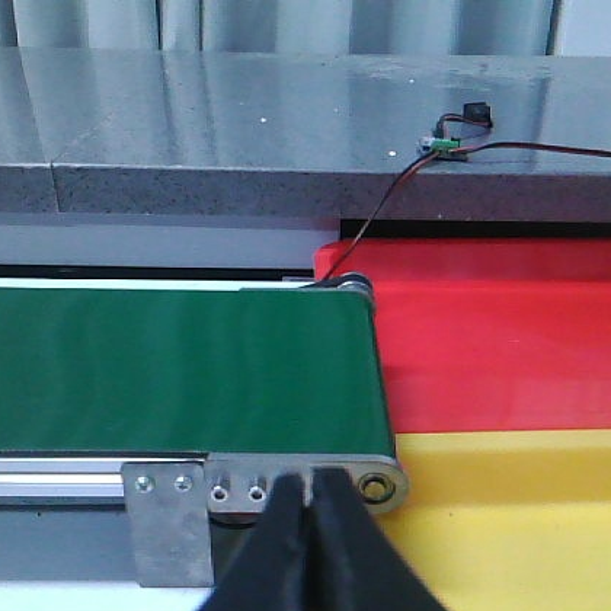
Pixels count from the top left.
### Determine the axial distance between the fingertips and the yellow tray @ (605, 556). Measure in cm. Tell me briefly.
I'd say 17.7 cm.

### Robot, how far forward along the approach axis is the red tray @ (505, 333) from your fingertips (cm)? Tell me briefly.
38.9 cm or so.

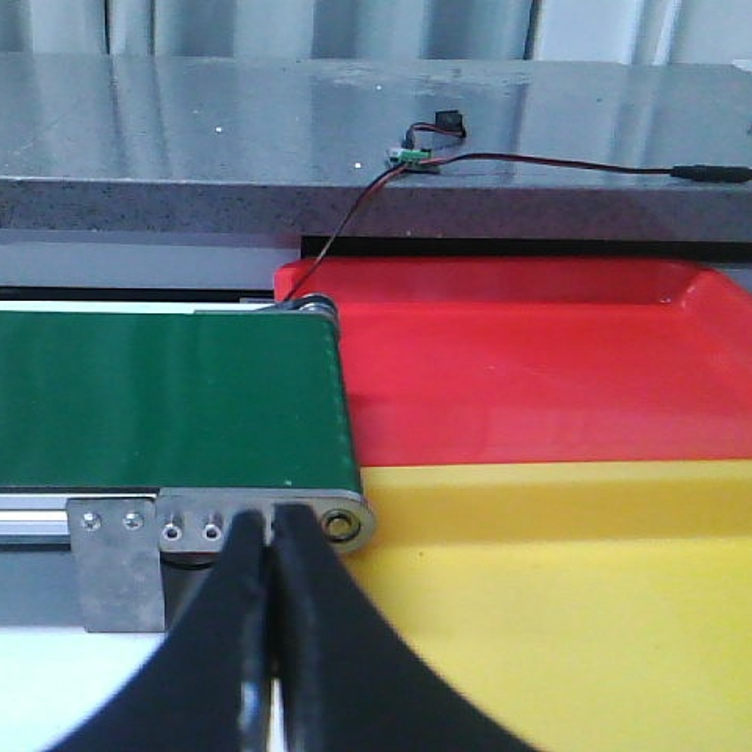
### Determine the axial distance between the fingertips and the red tray @ (481, 359). Measure in cm. Tell me briefly.
I'd say 38.9 cm.

### Robot, how far forward along the approach axis is the yellow tray @ (589, 599) from your fingertips (cm)? Tell me briefly.
17.7 cm or so.

